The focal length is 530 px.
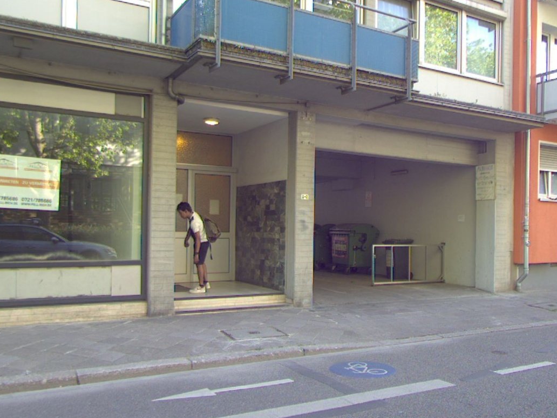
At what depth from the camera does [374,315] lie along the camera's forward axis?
344 inches

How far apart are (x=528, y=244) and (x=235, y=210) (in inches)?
271

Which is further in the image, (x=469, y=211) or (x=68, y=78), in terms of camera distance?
(x=469, y=211)

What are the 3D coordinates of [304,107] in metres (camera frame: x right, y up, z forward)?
(0.47, 1.76, 9.59)

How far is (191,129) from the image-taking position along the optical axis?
11.2 metres

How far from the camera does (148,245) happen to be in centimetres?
819

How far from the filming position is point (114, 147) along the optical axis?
9.75 m

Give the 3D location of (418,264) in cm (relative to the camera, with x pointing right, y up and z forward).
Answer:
(378, -145, 1422)

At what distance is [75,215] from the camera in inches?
584

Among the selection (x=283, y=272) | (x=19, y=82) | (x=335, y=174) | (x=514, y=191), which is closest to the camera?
(x=19, y=82)

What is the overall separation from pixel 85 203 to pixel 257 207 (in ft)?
15.8

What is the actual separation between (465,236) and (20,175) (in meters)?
9.78

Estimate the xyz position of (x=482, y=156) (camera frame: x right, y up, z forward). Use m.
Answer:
(4.74, 1.15, 12.21)

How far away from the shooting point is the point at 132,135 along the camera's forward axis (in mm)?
8777

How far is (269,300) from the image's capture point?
9.50 metres

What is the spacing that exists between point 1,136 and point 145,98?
6622mm

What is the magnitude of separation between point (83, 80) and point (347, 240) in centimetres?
908

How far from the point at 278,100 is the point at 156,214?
290cm

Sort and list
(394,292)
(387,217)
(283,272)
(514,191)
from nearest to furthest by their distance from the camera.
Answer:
(283,272)
(394,292)
(514,191)
(387,217)

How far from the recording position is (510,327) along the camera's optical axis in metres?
8.22

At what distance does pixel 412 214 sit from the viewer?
14.5 meters

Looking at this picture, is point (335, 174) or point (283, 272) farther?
point (335, 174)
